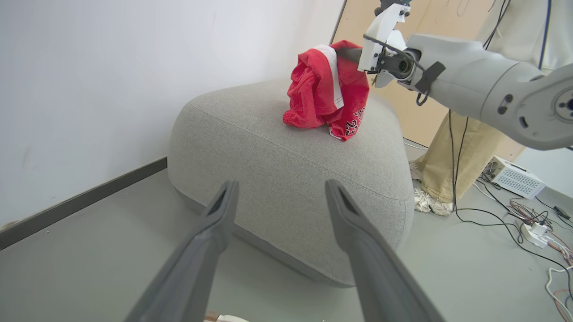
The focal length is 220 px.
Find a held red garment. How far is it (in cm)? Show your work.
Pixel: (320, 96)
Opposite edges: (290, 78), (368, 96)
Span in the image = √((368 - 290)² + (96 - 78)²) = 80 px
Physical span ≈ 15.4 cm
Depth = focal length · physical span / span in the image = 220 · 15.4 / 80 = 42.4 cm
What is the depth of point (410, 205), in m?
0.416
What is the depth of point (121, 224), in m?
0.574
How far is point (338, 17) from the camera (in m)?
1.551
